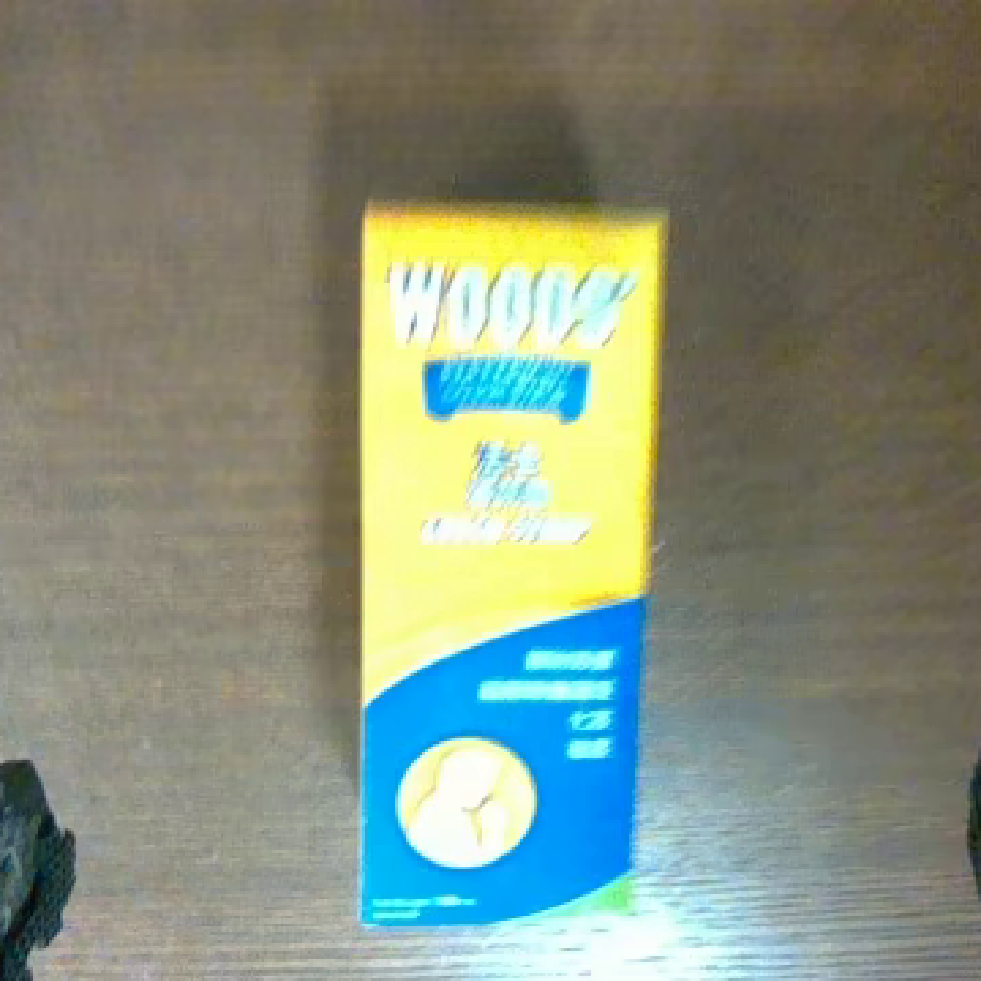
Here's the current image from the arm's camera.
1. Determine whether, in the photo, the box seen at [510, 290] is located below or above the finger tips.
above
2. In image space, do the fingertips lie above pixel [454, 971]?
yep
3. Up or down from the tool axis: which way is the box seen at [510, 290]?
up
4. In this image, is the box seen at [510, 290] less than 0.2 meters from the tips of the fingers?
yep
